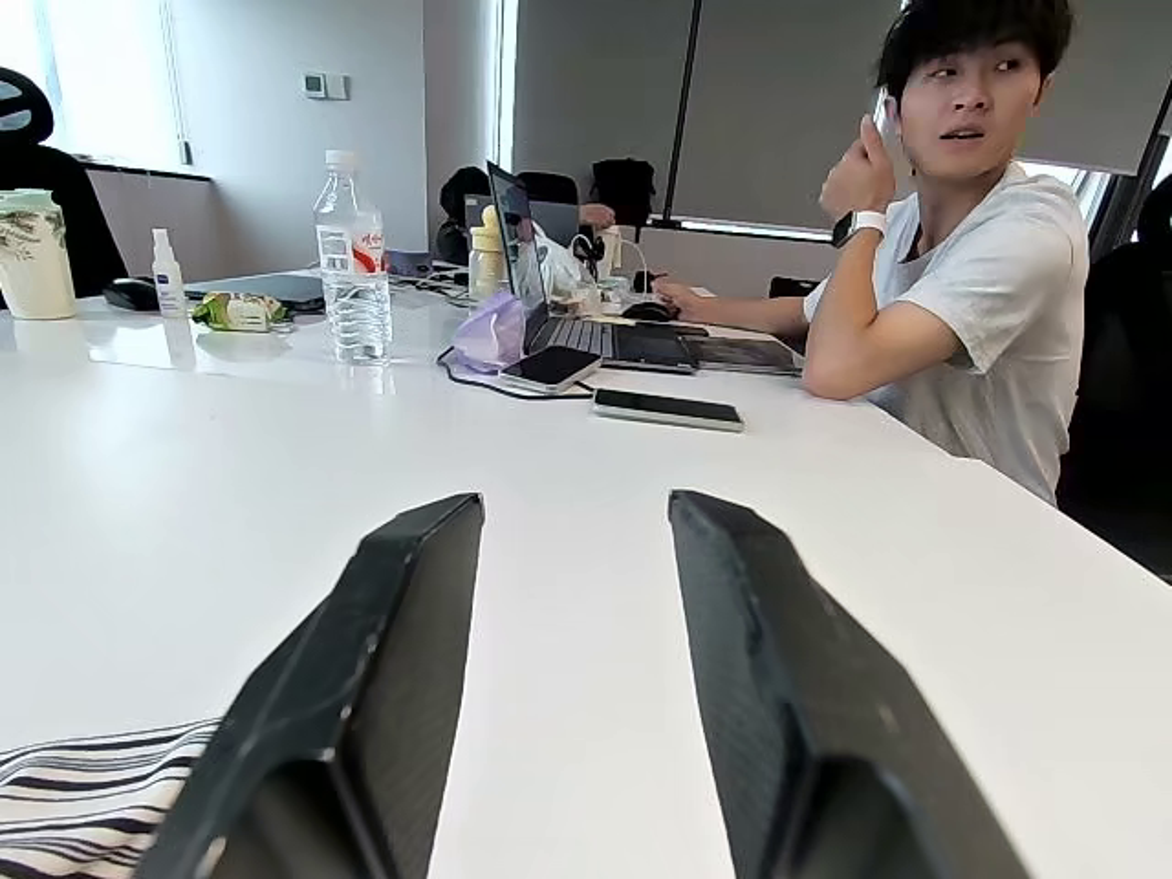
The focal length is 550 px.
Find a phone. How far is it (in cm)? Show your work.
Position in the image: (616, 403)
Endpoints: (594, 401), (741, 419)
Apparent size = √((741 − 594)² + (419 − 401)²) = 148 px
Physical size ≈ 15.6 cm
Depth = focal length × physical size / apparent size = 550 × 15.6 / 148 = 58.0 cm
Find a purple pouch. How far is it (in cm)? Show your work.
Position in the image: (486, 343)
Endpoints: (456, 332), (522, 332)
Apparent size = 522 − 456 = 66 px
Physical size ≈ 8.0 cm
Depth = focal length × physical size / apparent size = 550 × 8.0 / 66 = 66.7 cm
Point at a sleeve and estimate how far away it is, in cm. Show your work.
Position in the image: (995, 282)
Endpoints: (950, 326), (1050, 217)
Apparent size = √((1050 − 950)² + (326 − 217)²) = 148 px
Physical size ≈ 17.5 cm
Depth = focal length × physical size / apparent size = 550 × 17.5 / 148 = 65.0 cm
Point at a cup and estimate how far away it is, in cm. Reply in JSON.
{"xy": [33, 260], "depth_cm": 69.8}
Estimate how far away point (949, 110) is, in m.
0.674
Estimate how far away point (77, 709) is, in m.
0.201
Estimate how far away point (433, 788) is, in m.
0.071
